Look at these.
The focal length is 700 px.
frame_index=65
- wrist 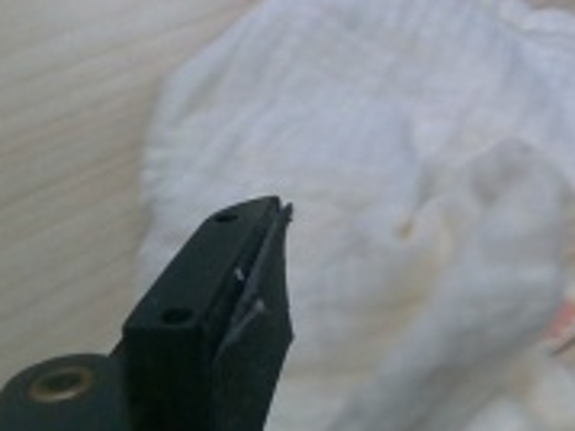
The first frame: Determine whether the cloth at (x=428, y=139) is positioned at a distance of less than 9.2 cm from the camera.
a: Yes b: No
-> b
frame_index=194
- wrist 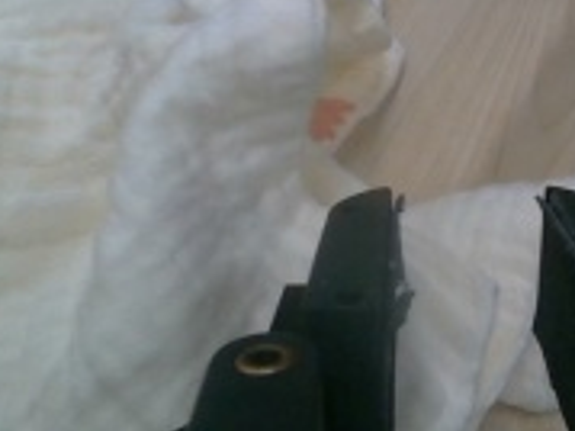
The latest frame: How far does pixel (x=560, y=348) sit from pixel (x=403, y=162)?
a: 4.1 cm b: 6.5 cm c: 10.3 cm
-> c
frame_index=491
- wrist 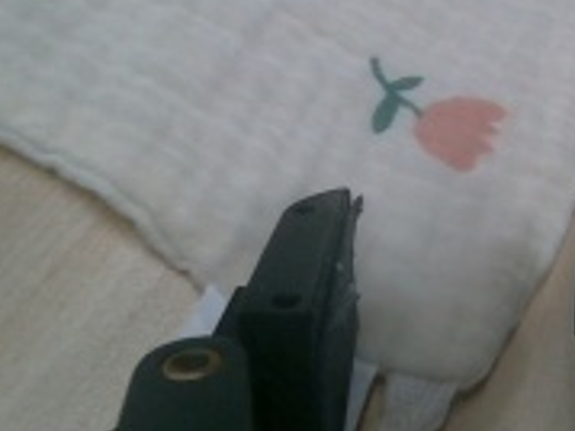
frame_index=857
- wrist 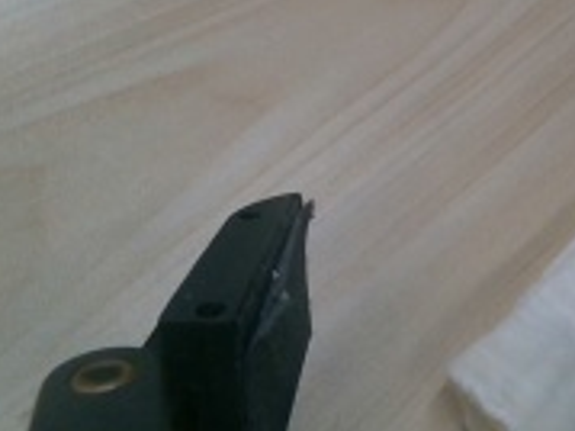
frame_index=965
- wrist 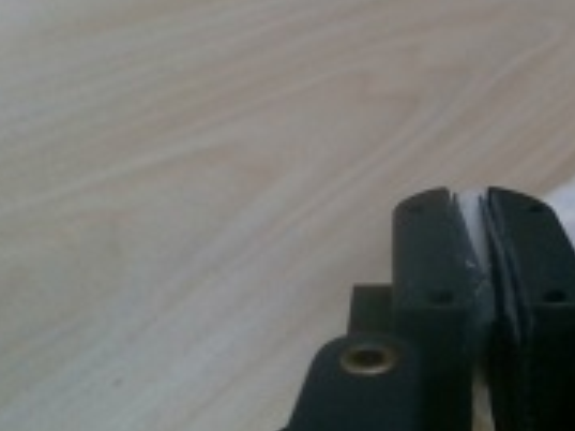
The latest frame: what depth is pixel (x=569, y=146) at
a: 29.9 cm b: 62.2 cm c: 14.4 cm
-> a
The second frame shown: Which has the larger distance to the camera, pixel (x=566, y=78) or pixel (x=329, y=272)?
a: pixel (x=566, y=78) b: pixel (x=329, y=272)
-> a
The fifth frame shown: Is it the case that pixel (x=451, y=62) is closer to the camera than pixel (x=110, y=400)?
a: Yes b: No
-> b
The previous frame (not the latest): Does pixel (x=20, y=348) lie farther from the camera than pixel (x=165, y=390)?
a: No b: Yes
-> b
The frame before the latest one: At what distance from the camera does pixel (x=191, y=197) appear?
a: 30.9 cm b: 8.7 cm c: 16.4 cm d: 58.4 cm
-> c
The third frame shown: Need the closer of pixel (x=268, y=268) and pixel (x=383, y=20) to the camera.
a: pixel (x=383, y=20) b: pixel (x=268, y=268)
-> b
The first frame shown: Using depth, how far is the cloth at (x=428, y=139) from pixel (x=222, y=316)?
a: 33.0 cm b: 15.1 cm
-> b
